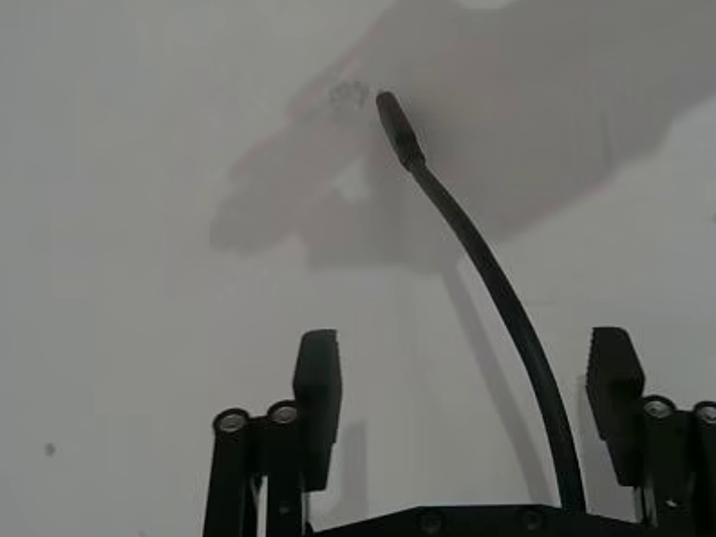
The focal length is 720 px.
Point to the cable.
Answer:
[499, 299]

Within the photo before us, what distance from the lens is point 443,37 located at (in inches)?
9.62

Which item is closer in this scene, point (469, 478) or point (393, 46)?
point (469, 478)

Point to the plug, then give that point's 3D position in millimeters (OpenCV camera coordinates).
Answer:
(389, 116), at (11, -50, 234)

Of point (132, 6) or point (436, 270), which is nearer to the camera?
point (436, 270)

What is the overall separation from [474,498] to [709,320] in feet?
0.258

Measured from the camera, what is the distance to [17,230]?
343 mm

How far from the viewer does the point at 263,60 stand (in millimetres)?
285

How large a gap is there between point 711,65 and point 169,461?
0.717 feet

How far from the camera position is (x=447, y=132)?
231mm

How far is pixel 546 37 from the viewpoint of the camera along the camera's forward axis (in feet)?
0.737

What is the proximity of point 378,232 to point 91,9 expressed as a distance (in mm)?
219

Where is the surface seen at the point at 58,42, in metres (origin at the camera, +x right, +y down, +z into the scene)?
(-0.147, -0.112, 0.368)

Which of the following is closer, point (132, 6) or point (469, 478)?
point (469, 478)

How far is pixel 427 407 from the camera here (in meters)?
0.207

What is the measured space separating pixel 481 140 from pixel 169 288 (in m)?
0.131

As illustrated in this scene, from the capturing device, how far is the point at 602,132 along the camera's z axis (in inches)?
8.08

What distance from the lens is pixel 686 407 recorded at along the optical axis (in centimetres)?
17.1

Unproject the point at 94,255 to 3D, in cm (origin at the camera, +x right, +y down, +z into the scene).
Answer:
(-10.7, -0.5, 30.7)
